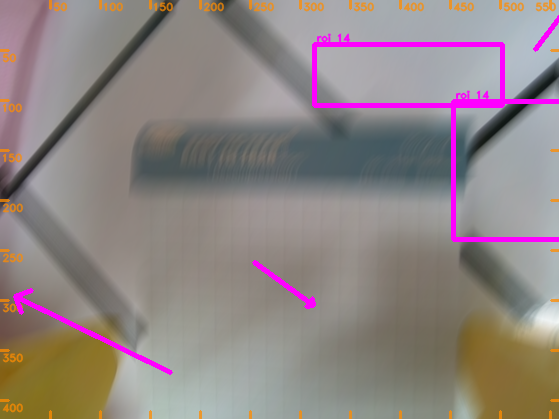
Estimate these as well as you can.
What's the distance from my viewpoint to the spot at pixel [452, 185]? It's 0.093 metres away.
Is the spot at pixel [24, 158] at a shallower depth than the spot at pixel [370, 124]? no
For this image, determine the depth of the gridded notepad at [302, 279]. Close to 0.101 metres.
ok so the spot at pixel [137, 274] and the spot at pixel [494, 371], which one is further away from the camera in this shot The spot at pixel [137, 274] is further.
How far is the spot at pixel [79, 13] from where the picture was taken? It's about 0.118 metres away.
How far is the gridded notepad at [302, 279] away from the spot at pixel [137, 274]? Around 0.058 metres, point to point.
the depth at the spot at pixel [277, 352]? The spot at pixel [277, 352] sits about 0.105 metres away.
